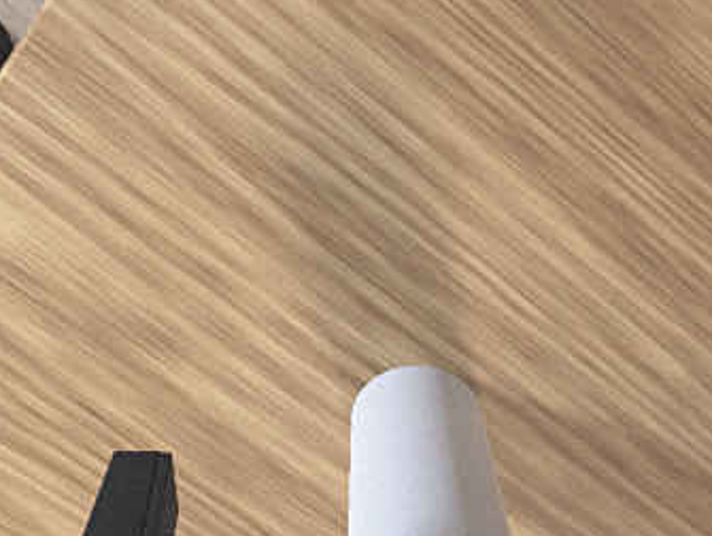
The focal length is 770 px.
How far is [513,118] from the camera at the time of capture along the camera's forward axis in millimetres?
192

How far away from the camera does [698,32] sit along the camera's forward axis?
18.3 centimetres

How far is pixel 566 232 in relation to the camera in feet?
0.672

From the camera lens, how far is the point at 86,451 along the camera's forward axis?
0.780ft

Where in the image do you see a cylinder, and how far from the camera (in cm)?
(428,532), 16.6 cm

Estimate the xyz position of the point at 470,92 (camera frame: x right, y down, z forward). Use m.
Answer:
(0.028, -0.043, 0.189)

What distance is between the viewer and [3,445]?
23.8cm

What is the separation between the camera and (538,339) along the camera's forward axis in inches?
8.59

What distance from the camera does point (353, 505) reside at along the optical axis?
189mm

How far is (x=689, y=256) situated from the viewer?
20.7cm
